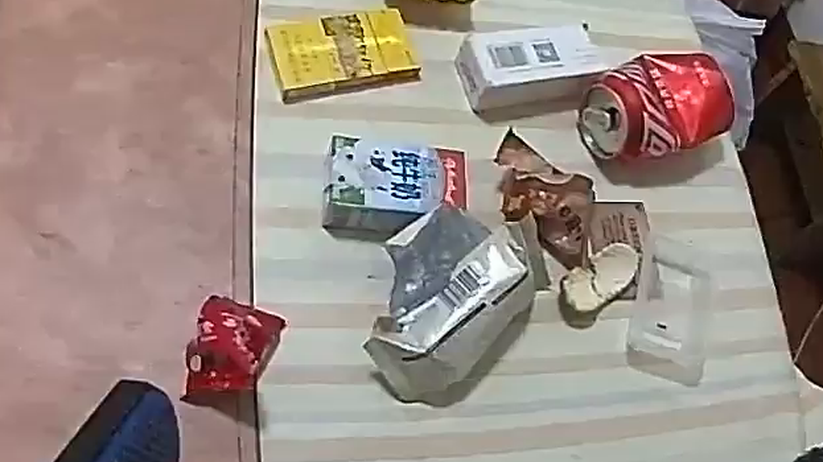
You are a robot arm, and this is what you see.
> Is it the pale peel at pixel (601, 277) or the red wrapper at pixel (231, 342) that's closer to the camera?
The red wrapper, I think.
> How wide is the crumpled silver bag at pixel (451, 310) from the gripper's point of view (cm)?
Best guess: 7.4 cm.
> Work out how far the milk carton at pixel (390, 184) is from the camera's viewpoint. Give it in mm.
485 mm or so.
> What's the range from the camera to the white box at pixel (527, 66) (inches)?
Maybe 22.3 in.
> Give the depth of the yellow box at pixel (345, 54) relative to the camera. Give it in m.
It's 0.547 m away.
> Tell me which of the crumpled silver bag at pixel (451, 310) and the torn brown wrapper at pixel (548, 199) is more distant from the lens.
I'd go with the torn brown wrapper.
